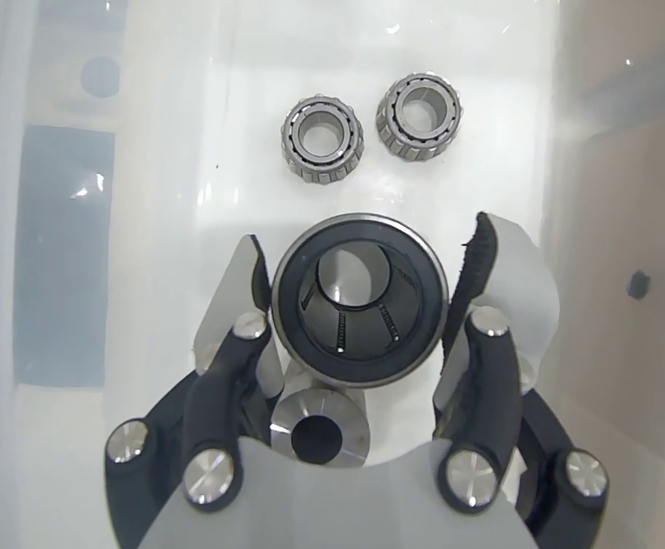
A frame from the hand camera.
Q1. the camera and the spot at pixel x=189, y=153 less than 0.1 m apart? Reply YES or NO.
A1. NO.

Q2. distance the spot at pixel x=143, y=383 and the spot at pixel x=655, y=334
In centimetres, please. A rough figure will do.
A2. 22

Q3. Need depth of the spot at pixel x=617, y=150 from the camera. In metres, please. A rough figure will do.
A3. 0.12

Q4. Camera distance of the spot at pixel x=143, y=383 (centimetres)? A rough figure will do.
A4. 18

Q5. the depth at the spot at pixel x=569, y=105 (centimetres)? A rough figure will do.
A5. 15

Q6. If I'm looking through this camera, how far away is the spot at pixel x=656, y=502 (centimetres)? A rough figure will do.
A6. 10

